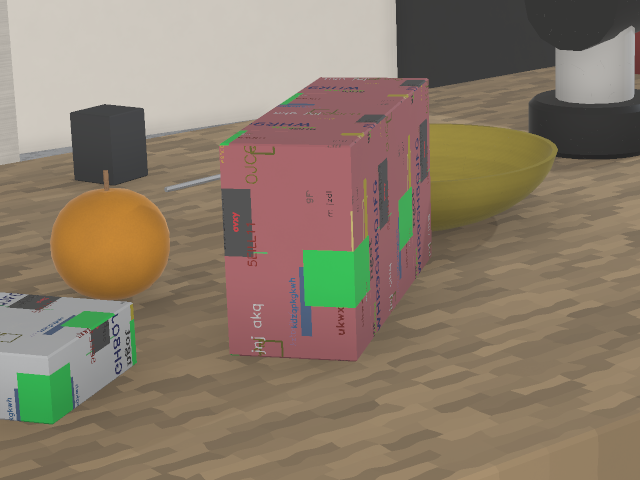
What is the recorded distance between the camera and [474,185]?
2.991ft

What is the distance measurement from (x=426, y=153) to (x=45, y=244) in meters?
0.231

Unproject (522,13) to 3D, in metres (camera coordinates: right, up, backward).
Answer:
(0.517, 0.578, -4.323)

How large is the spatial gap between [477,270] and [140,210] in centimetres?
17.9

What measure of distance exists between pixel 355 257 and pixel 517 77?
2.465ft

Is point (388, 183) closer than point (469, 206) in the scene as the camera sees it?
Yes

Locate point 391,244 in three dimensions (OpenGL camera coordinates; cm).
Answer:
(3.4, -0.2, -80.7)

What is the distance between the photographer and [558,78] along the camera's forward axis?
115.0cm

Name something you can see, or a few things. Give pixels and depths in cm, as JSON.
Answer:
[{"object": "block", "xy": [109, 144], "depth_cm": 109.6}, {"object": "box", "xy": [326, 216], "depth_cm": 73.1}]

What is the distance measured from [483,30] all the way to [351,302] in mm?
3804

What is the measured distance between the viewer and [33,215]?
1031 mm

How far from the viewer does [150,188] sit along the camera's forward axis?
109.2cm

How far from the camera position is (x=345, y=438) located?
65.8 cm

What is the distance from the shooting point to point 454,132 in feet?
3.466

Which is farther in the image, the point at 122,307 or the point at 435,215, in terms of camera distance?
the point at 435,215

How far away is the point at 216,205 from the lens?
3.412 ft

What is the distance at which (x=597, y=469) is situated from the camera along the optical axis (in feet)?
2.169

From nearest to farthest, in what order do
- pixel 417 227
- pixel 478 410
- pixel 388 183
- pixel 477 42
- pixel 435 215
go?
pixel 478 410 < pixel 388 183 < pixel 417 227 < pixel 435 215 < pixel 477 42
